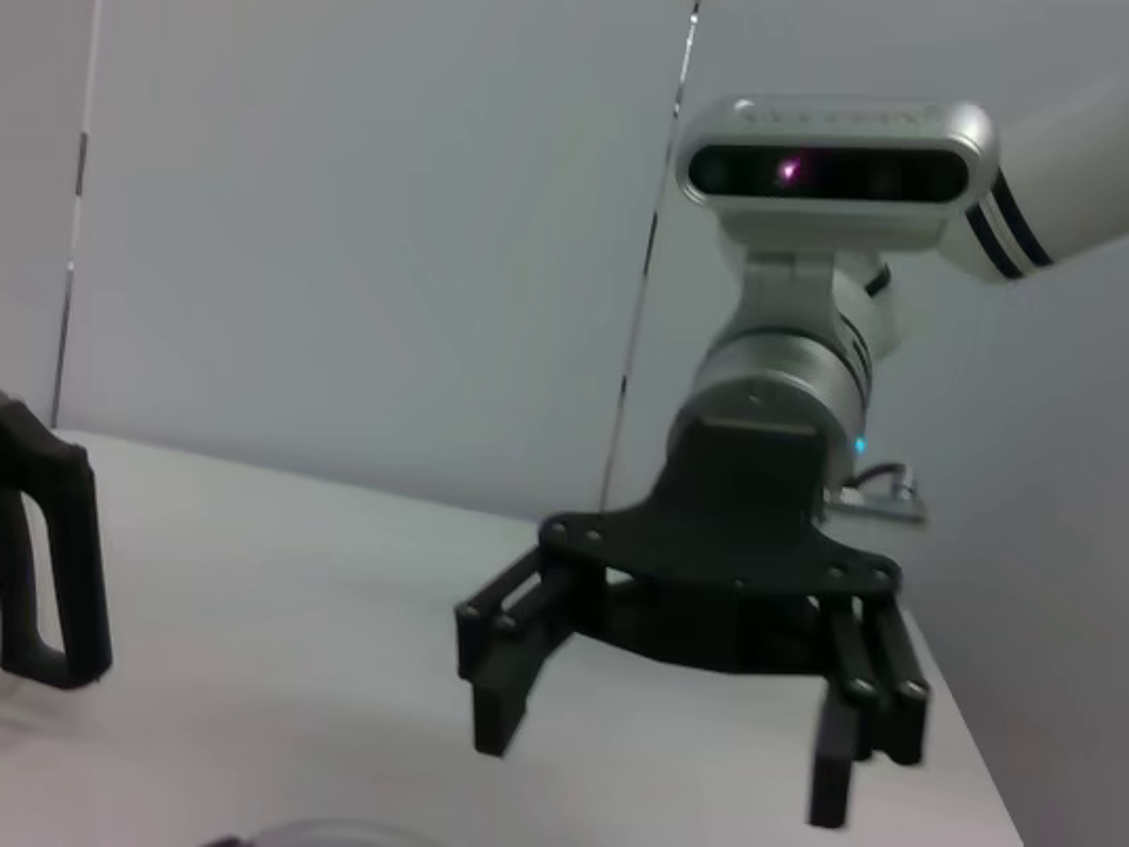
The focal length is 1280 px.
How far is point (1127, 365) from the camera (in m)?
0.78
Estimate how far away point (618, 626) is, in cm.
36.3
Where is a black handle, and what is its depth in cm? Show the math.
Location: (15, 462)
Edge pixels: (19, 403), (68, 687)
Apparent size = √((68 − 19)² + (687 − 403)²) = 288 px
True size ≈ 10.8 cm
Distance from the camera = focal length × true size / apparent size = 1280 × 10.8 / 288 = 48.0 cm
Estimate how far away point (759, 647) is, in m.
0.35
